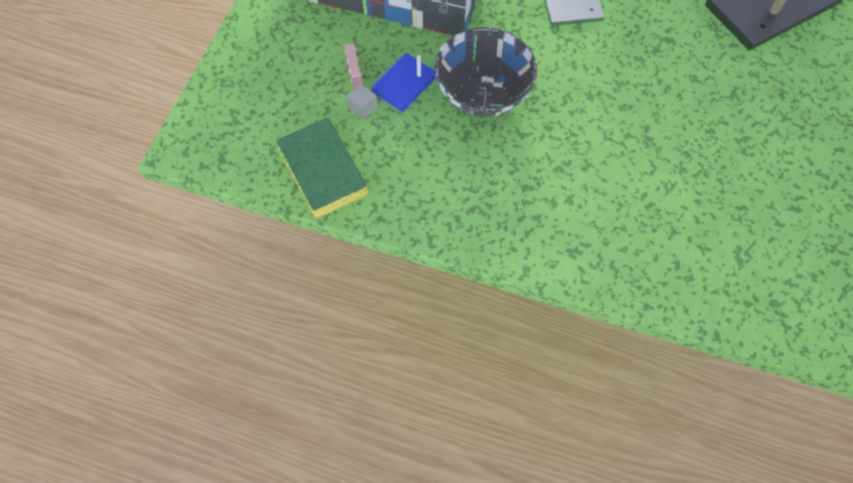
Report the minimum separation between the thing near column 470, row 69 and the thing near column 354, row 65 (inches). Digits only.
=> 4
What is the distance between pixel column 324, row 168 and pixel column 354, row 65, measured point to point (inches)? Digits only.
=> 6
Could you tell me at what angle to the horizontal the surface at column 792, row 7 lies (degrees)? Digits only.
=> 0
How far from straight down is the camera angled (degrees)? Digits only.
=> 24
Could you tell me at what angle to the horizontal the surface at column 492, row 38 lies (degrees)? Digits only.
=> 70
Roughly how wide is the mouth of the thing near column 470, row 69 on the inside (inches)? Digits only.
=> 5
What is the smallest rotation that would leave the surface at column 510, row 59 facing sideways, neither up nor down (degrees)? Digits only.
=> 30
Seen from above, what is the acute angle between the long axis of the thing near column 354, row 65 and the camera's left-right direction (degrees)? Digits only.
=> 77
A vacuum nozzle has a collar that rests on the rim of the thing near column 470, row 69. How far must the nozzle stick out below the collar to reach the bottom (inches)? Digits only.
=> 2
